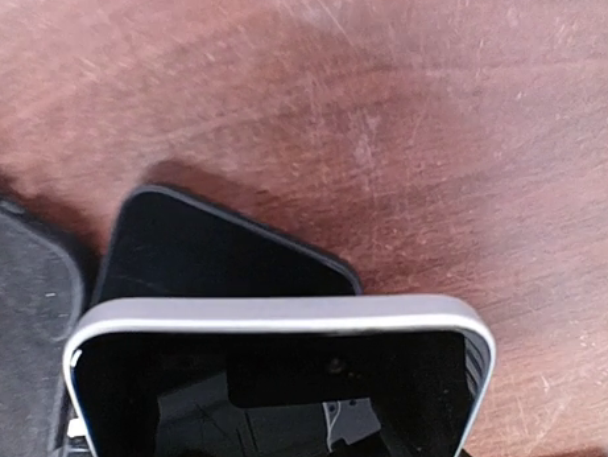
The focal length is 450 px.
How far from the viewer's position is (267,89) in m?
0.111

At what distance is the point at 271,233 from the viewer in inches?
4.49

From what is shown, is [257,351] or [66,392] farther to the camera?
[66,392]

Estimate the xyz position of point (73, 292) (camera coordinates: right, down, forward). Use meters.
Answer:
(-0.069, 0.019, 0.120)

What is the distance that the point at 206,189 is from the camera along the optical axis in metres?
0.118

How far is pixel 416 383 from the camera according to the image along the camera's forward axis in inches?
2.95

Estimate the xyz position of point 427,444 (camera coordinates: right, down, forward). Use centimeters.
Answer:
(2.6, 4.4, 8.2)

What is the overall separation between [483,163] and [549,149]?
1.9cm

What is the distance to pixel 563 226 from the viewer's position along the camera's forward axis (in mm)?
109

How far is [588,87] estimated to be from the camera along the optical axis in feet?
0.327

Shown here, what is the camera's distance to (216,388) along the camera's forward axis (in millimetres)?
74

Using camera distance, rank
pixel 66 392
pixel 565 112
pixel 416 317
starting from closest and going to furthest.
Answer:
pixel 416 317
pixel 565 112
pixel 66 392

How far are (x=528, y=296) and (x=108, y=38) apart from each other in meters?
0.139

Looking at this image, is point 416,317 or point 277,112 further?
point 277,112

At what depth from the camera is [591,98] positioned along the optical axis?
100 mm

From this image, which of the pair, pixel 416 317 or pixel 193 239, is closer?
pixel 416 317

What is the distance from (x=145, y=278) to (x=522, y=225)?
104 millimetres

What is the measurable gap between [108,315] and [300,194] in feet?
0.208

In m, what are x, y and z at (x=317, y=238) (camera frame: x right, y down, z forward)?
(0.003, 0.003, 0.118)

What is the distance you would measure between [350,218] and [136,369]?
0.219ft

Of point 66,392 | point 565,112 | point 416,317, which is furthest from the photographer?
point 66,392

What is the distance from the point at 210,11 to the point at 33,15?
6.2 centimetres

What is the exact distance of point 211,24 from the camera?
0.109 m
